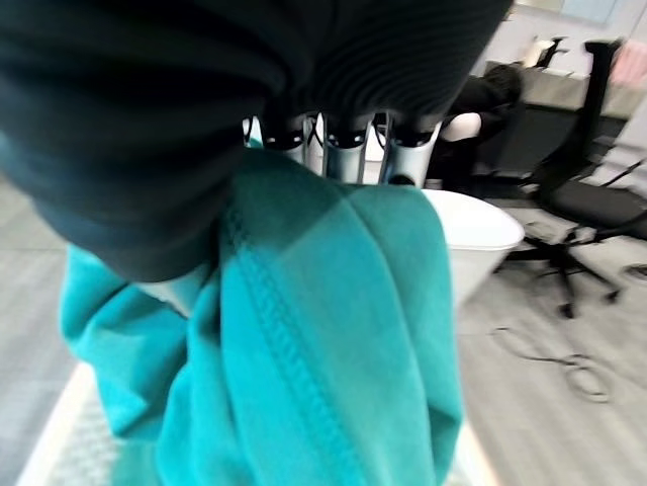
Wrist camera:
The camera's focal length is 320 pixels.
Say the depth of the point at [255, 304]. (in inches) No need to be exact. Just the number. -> 3
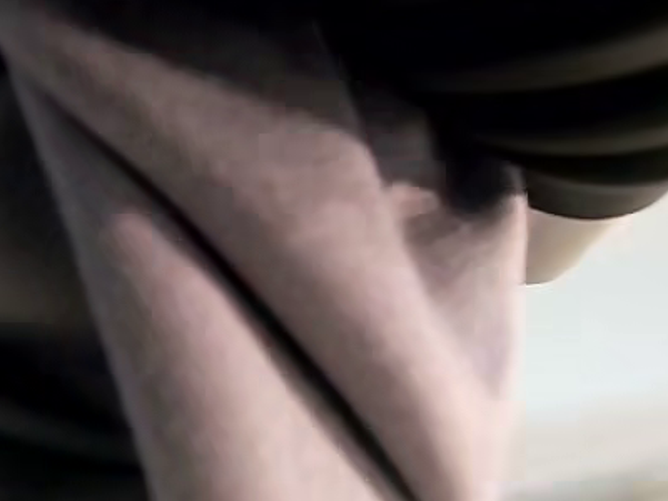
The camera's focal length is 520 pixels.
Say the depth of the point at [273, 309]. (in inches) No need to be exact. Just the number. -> 3
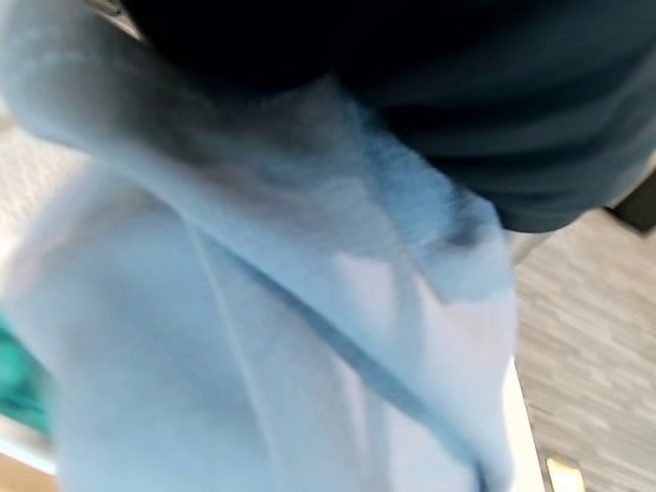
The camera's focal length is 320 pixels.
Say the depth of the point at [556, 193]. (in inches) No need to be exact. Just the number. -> 3
